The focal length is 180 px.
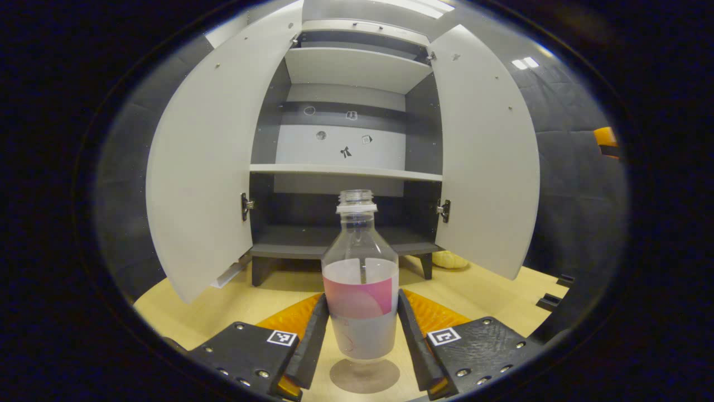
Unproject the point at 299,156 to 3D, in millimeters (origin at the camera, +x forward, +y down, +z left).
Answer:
(616, -201, 212)

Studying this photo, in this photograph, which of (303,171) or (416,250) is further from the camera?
(416,250)

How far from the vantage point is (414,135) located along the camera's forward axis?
23.41 inches

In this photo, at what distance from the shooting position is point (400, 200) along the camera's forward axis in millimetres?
660

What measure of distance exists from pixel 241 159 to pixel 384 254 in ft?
1.074

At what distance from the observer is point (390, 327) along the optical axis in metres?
0.117

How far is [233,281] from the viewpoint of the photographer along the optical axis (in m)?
0.371

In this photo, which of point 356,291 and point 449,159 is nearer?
point 356,291

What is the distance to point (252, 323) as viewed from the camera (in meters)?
0.237

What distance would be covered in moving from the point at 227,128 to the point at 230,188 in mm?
119

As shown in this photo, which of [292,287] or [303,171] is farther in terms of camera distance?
[292,287]

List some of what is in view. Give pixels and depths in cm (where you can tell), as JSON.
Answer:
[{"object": "clear uncapped bottle", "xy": [361, 290]}, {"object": "round grey coaster", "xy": [364, 379]}, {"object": "cabinet", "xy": [346, 173], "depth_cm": 35.6}]

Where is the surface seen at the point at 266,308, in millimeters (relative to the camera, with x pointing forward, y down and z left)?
(299, 268, 205)

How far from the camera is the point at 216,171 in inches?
8.09

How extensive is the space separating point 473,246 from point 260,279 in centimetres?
52.4

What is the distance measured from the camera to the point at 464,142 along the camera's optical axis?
335mm

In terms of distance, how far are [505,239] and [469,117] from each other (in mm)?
308

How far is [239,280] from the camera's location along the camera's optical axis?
0.389 meters
